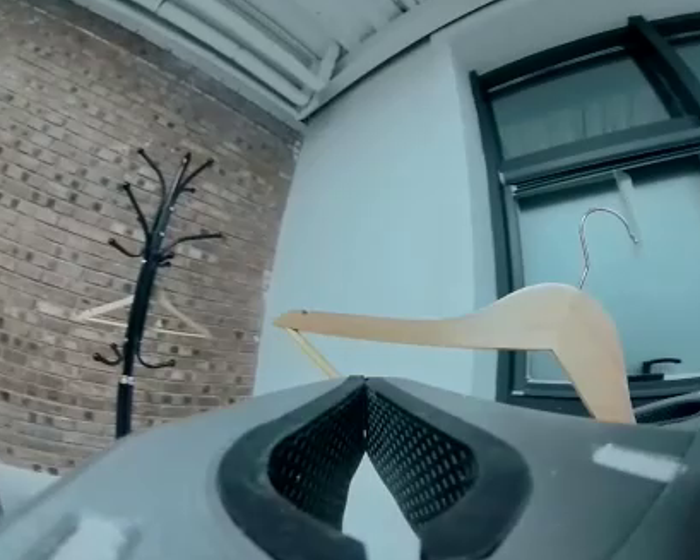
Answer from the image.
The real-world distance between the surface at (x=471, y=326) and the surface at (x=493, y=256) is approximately 74 cm.
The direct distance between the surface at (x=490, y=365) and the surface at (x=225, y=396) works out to 121 cm.
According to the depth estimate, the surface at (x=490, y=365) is 68 cm from the camera.
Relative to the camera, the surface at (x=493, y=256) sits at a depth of 78 cm.
